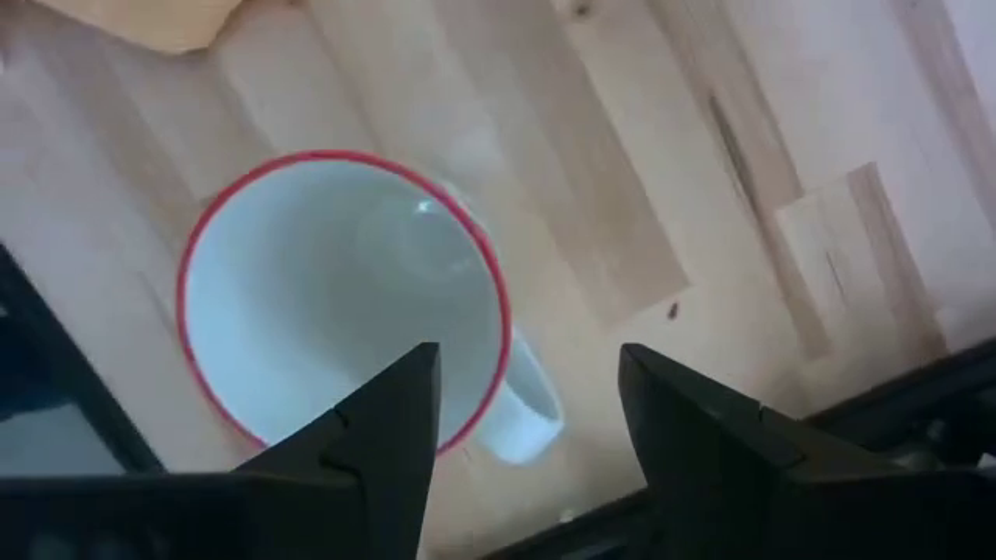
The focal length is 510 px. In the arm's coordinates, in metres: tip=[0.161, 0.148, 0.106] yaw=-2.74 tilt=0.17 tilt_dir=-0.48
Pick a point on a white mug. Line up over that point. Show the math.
White mug: at (346, 296)
Where the gripper would land: (550, 263)
Error right in the picture ≈ -0.082 m
Error up in the picture ≈ -0.011 m
Picture right, in the arm's axes = (cos(yaw), sin(yaw)) = (cos(-2.74), sin(-2.74)) = (-0.920, -0.391)
Picture up, in the arm's axes = (-sin(yaw), cos(yaw)) = (0.391, -0.920)
Move = error right × picture right + error up × picture up = -0.082 × (-0.920, -0.391) + (-0.011) × (0.391, -0.920) = (0.071, 0.042) m
New position = tip + move = (0.161, 0.148) + (0.071, 0.042) = (0.232, 0.190) m
Length of the move = √(0.071² + 0.042²) = 0.082 m
Lined up before the move (within 0.02 m)? 0.082 ≥ 0.02, so no
